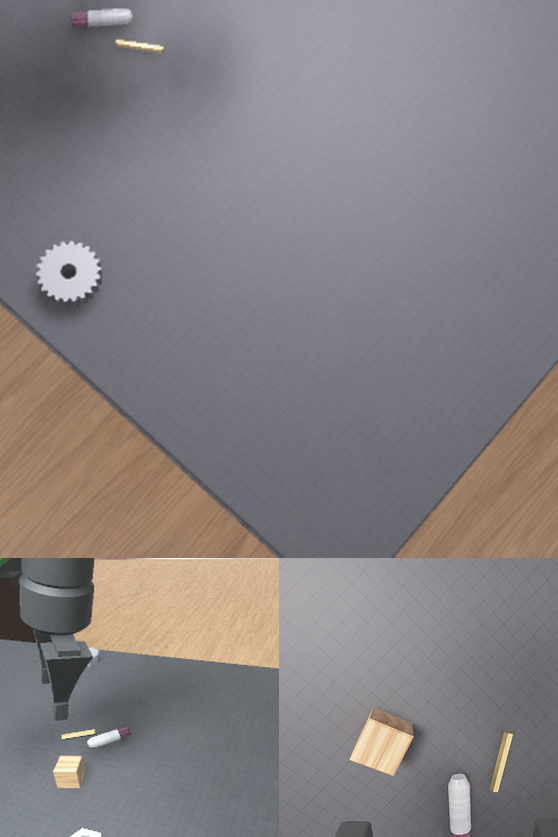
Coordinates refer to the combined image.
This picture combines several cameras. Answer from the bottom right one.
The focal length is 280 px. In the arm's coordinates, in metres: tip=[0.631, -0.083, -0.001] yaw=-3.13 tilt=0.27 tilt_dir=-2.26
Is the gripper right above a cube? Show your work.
Cube: at (383, 742)
Spot straight below the gripper: (427, 735)
Error right in the image ≈ -0.027 m
Error up in the image ≈ 0.007 m (measured in the arm's xy plane; from this camera angle, the point appears below the landing spot)
Image right, in the arm's axes = (cos(yaw), sin(yaw)) = (cos(-3.13), sin(-3.13)) = (-1.000, -0.012)
Image up, in the arm's axes = (-sin(yaw), cos(yaw)) = (0.012, -1.000)
Move = error right * image right + error up * image up = -0.027 * (-1.000, -0.012) + 0.007 * (0.012, -1.000) = (0.027, -0.007) m
Target = tip + move = (0.631, -0.083) + (0.027, -0.007) = (0.658, -0.090) m
Length of the move = sqrt(0.027^2 + (-0.007)^2) = 0.028 m
Lined up (within 0.02 m)? 0.028 >= 0.02, so no
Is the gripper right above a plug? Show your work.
Plug: at (459, 805)
Spot straight below the gripper: (427, 735)
Error right in the image ≈ 0.018 m
Error up in the image ≈ -0.047 m
Image right, in the arm's axes = (cos(yaw), sin(yaw)) = (cos(-3.13), sin(-3.13)) = (-1.000, -0.012)
Image up, in the arm's axes = (-sin(yaw), cos(yaw)) = (0.012, -1.000)
Move = error right * image right + error up * image up = 0.018 * (-1.000, -0.012) + (-0.047) * (0.012, -1.000) = (-0.019, 0.047) m
Target = tip + move = (0.631, -0.083) + (-0.019, 0.047) = (0.612, -0.036) m
Length of the move = sqrt((-0.019)^2 + 0.047^2) = 0.051 m
Lined up (within 0.02 m)? 0.051 >= 0.02, so no
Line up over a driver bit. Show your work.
Driver bit: at (501, 761)
Spot straight below the gripper: (427, 735)
Error right in the image ≈ 0.050 m
Error up in the image ≈ -0.021 m
Image right, in the arm's axes = (cos(yaw), sin(yaw)) = (cos(-3.13), sin(-3.13)) = (-1.000, -0.012)
Image up, in the arm's axes = (-sin(yaw), cos(yaw)) = (0.012, -1.000)
Move = error right * image right + error up * image up = 0.050 * (-1.000, -0.012) + (-0.021) * (0.012, -1.000) = (-0.050, 0.020) m
Target = tip + move = (0.631, -0.083) + (-0.050, 0.020) = (0.581, -0.063) m
Length of the move = sqrt((-0.050)^2 + 0.020^2) = 0.054 m
Lined up to begin with (within 0.02 m)? 0.054 >= 0.02, so no
